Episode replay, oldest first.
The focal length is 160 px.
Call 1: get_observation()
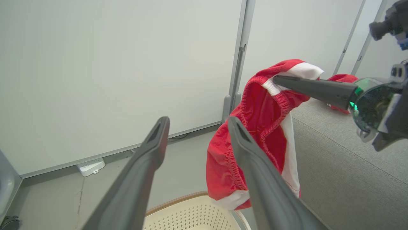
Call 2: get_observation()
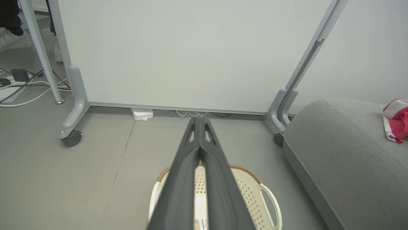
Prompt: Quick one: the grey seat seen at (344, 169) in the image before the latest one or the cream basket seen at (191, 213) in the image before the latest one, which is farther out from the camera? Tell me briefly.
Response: That's the cream basket.

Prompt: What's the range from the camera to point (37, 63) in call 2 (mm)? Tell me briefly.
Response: Maybe 945 mm.

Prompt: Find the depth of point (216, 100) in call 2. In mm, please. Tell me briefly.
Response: It's about 785 mm away.

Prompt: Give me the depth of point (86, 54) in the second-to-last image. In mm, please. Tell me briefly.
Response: Roughly 481 mm.

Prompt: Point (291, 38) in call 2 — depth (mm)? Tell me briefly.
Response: About 647 mm.

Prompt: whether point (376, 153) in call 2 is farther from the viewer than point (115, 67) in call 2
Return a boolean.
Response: false

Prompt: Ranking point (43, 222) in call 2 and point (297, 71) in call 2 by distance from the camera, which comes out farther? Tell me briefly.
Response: Point (297, 71) in call 2 is further.

